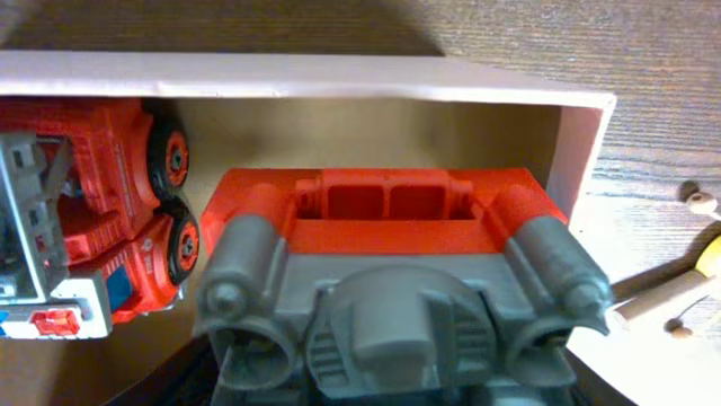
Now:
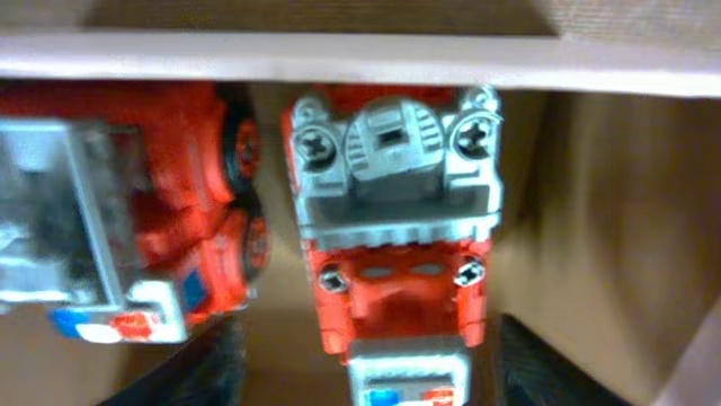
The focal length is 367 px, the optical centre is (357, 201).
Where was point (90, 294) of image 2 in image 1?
[15, 288]
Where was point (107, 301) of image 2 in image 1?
[35, 294]
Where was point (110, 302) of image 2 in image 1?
[38, 295]
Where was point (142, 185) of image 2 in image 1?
[68, 190]
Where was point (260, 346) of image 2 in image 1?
hidden
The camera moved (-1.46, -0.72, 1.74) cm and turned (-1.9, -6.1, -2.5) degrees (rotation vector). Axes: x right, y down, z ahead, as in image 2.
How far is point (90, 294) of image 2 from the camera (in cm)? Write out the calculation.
Same point in image 1: (15, 288)
Lens distortion: small
Without the rotation = (15, 288) rotated by (1.9, 6.1, 2.5) degrees = (81, 256)
Shift in y = 256 - 294 = -38 px
Pixels from centre = 256 - 201 = 55 px
Depth = (focal length * move down - pixels from centre * move ahead) / shift = (367 * (-0.72) - 55 * 1.74) / (-38) = (-264.24 - 95.7) / (-38) = -359.94 / (-38) = 9.5 cm
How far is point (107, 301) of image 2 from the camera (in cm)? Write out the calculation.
Same point in image 1: (35, 294)
Lens distortion: small
Without the rotation = (35, 294) rotated by (1.9, 6.1, 2.5) degrees = (97, 262)
Shift in y = 262 - 301 = -39 px
Pixels from centre = 262 - 201 = 61 px
Depth = (focal length * move down - pixels from centre * move ahead) / shift = (367 * (-0.72) - 61 * 1.74) / (-39) = (-264.24 - 106.14) / (-39) = -370.38 / (-39) = 9.5 cm
